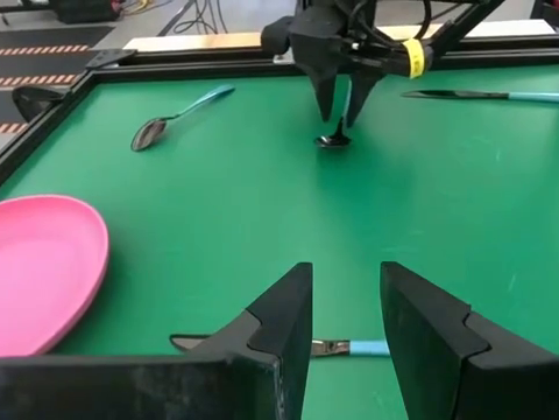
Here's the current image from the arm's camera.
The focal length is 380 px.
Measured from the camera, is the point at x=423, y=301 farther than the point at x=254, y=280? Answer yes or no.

no

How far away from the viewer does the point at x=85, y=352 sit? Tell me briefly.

Around 28.7 cm.

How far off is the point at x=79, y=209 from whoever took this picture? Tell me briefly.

36.7 cm or so.

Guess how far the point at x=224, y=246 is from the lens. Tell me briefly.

Maybe 33.9 cm.

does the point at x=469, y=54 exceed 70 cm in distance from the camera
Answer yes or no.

no

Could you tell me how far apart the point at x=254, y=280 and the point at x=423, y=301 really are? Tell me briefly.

Close to 23.9 cm.

